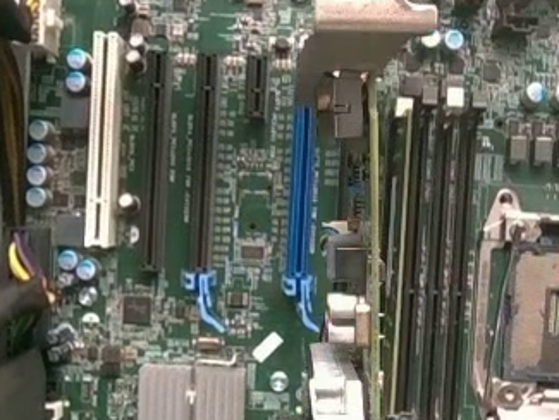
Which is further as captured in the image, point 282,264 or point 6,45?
point 282,264

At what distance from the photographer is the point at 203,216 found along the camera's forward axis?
285 mm

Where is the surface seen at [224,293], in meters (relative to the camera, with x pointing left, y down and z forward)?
(0.023, 0.035, 0.287)

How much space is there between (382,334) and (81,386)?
0.129 metres

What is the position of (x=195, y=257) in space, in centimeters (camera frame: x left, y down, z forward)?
(3.5, 2.0, 28.4)

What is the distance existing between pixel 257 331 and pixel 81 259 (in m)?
0.079

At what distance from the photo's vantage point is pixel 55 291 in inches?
11.18

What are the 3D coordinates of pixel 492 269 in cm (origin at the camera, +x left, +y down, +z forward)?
(-9.1, 2.5, 28.6)

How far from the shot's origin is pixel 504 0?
0.282 m

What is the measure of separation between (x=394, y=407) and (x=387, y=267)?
0.196ft

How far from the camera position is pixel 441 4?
28.6 cm

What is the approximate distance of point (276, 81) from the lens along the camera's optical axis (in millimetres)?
286

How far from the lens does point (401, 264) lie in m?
0.281

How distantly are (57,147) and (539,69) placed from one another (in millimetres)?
206

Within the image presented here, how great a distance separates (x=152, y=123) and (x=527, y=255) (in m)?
0.167

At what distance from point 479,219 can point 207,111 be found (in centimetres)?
12.3

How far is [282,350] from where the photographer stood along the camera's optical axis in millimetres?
286

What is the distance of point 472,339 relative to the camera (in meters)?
0.286

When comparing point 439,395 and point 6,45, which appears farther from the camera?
point 439,395

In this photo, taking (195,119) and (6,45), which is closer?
(6,45)

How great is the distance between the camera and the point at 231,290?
0.287m
